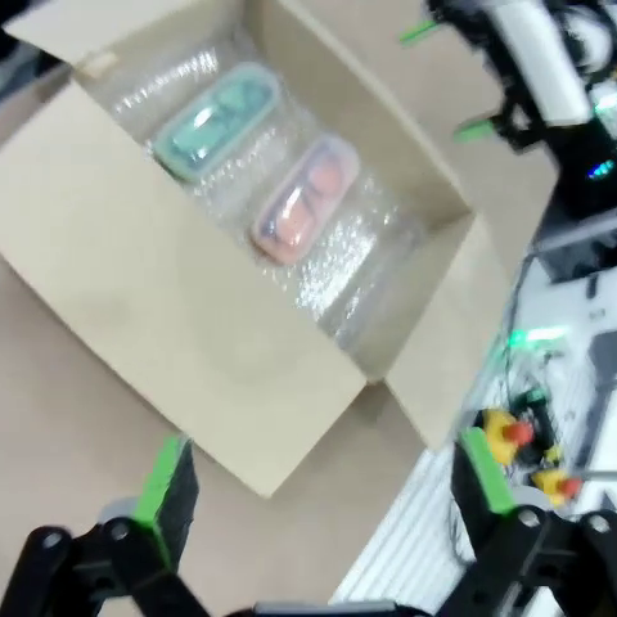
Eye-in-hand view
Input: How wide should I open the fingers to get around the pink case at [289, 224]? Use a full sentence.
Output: Side to side, the width of the pink case at [289, 224] is about 6.2 centimeters.
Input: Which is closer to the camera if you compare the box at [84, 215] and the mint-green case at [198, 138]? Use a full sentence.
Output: Weighing the box at [84, 215] against the mint-green case at [198, 138] for camera distance, the nearer is the box.
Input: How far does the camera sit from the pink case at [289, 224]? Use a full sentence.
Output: Measured from the camera, the pink case at [289, 224] is 47.7 centimeters away.
